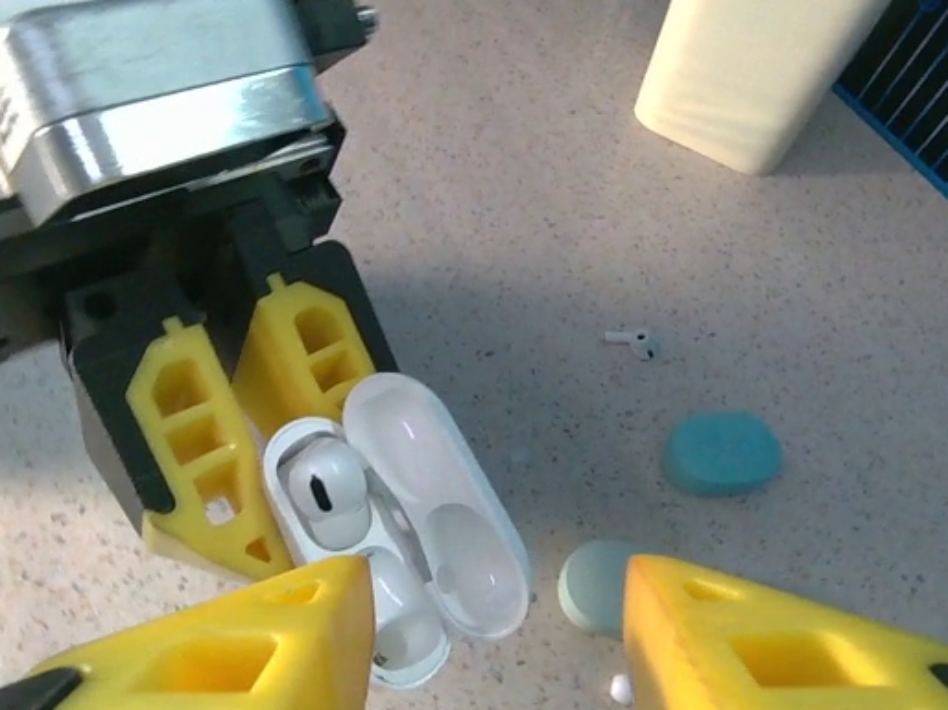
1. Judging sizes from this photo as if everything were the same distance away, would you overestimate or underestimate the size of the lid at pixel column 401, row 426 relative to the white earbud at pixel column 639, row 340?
overestimate
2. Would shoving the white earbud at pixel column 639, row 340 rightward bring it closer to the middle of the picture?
no
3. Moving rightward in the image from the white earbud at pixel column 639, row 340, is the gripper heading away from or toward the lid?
away from
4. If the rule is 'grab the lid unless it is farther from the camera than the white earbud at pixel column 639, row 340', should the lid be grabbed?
yes
